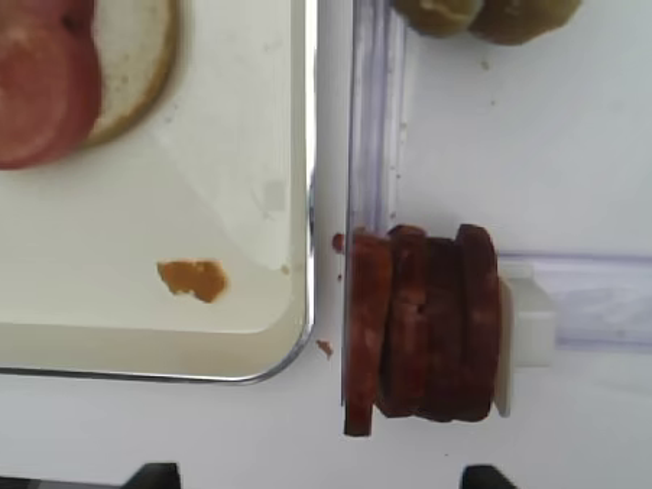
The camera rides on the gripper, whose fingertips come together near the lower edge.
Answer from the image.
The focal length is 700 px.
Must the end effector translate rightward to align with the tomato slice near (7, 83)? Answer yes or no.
No.

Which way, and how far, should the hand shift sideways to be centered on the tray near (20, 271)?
11.3 cm left, approximately.

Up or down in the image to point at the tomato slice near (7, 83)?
That's a move up.

